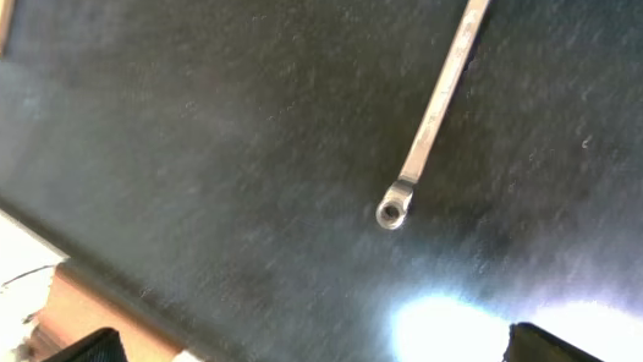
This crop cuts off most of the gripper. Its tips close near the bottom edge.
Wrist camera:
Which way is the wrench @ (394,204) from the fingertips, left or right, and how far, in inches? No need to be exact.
I'd say 2 inches to the right.
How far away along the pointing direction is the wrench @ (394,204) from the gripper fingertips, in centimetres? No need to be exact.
The wrench @ (394,204): 17 centimetres.
